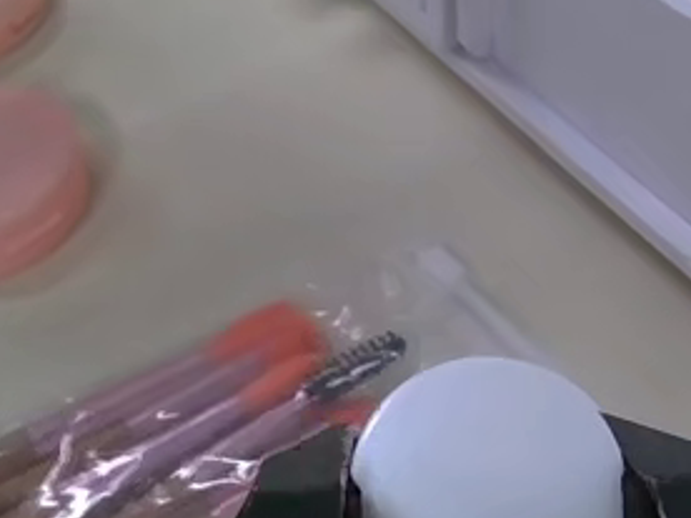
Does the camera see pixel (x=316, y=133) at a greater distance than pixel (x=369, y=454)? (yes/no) yes
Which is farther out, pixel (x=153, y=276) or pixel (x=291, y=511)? pixel (x=153, y=276)
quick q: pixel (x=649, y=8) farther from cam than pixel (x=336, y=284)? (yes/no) no
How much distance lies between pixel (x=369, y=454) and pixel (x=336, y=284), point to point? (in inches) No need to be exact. approximately 6 inches
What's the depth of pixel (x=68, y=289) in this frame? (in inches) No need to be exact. approximately 9 inches
